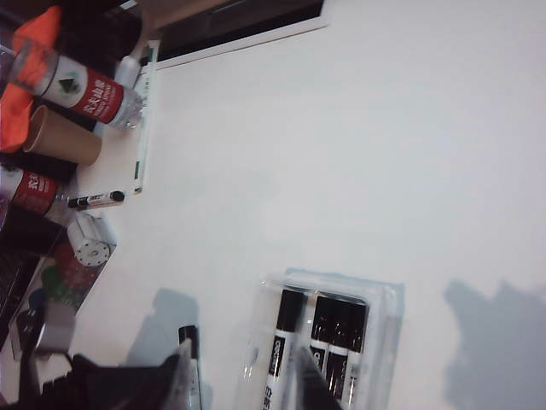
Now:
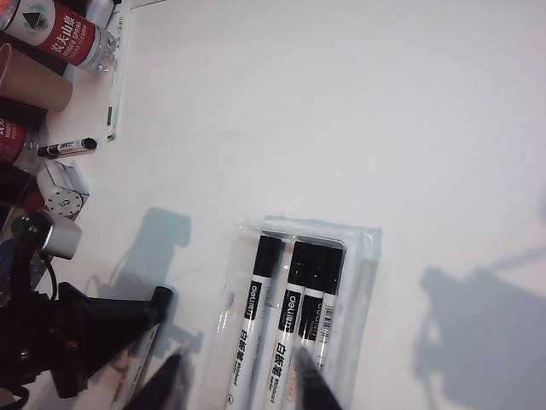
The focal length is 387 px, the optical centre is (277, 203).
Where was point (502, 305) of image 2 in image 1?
[531, 365]
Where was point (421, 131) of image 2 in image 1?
[438, 186]
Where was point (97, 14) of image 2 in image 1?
[125, 75]
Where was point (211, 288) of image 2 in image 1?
[234, 341]
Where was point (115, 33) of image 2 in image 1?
[142, 93]
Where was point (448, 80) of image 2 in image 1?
[461, 137]
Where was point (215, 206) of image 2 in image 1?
[237, 258]
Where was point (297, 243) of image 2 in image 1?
[319, 298]
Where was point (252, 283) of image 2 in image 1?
[276, 338]
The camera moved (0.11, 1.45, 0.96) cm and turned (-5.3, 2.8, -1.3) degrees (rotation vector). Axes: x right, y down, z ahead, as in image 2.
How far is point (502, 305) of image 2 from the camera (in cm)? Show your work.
Match in image 1: (531, 365)
Lens distortion: small
With the camera's turn undone = (531, 365) rotated by (5.3, -2.8, 1.3) degrees = (494, 325)
Parallax in y = 325 − 305 = 20 px
Pixels from centre = 325 − 203 = 122 px
Depth = (focal length × move down − pixels from centre × move ahead) / parallax = (387 × 1.45 − 122 × 0.96) / 20 = (561.15 − 117.12) / 20 = 444.03 / 20 = 22.2 cm
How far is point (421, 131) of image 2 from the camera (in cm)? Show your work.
Match in image 1: (438, 186)
Lens distortion: small
With the camera's turn undone = (438, 186) rotated by (5.3, -2.8, 1.3) degrees = (418, 154)
Parallax in y = 154 − 131 = 23 px
Pixels from centre = 154 − 203 = -49 px
Depth = (focal length × move down − pixels from centre × move ahead) / parallax = (387 × 1.45 − (-49) × 0.96) / 23 = (561.15 − (-47.04)) / 23 = 608.19 / 23 = 26.4 cm
